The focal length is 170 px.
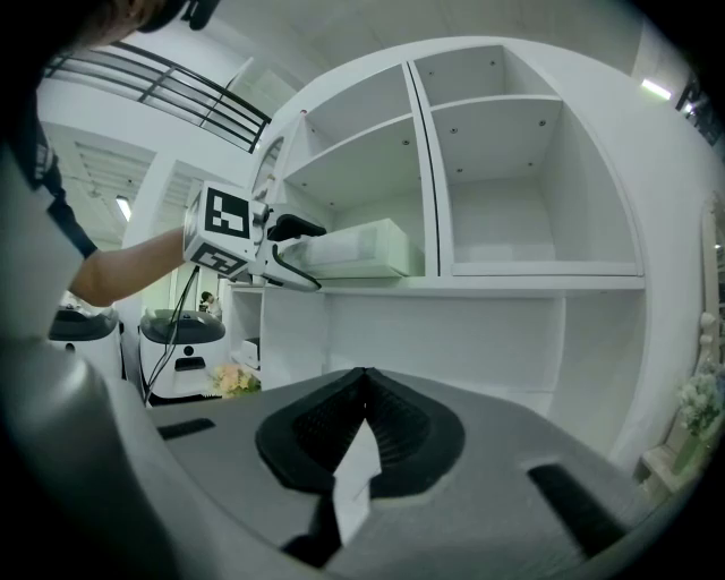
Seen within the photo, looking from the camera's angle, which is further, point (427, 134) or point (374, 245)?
point (427, 134)

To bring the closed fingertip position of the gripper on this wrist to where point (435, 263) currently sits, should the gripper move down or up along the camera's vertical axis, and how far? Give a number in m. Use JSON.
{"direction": "up", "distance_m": 0.079}

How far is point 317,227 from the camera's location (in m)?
0.29

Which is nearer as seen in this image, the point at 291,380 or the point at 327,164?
the point at 327,164

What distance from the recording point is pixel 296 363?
48.1 centimetres

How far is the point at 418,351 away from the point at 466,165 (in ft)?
1.63

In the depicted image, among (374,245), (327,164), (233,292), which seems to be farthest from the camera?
(233,292)

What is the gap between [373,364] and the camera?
49.8cm

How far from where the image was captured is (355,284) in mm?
261

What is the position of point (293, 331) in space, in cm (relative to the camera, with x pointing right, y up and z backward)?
(-20.9, -13.9, -47.6)

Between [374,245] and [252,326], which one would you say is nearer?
[374,245]

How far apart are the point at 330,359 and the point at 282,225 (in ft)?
1.64

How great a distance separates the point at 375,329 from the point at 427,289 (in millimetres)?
319

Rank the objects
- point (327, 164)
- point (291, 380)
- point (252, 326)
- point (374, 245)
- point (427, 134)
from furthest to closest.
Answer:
point (252, 326) > point (291, 380) > point (327, 164) > point (427, 134) > point (374, 245)

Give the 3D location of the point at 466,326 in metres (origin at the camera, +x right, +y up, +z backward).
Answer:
(0.249, -0.104, -0.379)

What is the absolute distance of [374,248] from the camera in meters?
0.20

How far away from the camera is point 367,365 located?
508mm

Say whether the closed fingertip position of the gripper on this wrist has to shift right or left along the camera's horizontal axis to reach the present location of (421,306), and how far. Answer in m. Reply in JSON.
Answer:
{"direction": "right", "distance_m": 0.159}

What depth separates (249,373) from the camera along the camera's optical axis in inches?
16.70

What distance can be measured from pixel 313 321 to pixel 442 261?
18.13 inches

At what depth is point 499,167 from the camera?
1.015 feet

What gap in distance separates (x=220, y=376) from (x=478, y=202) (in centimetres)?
87.6

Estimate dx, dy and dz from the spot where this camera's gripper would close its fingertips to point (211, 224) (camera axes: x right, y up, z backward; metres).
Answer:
(-0.139, 0.110, -0.019)

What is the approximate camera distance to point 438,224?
208mm

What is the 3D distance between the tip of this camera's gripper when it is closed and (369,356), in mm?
436

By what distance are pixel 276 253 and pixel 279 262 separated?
0.01 meters

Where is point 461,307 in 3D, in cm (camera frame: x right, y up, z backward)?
(24.0, -5.7, -39.0)
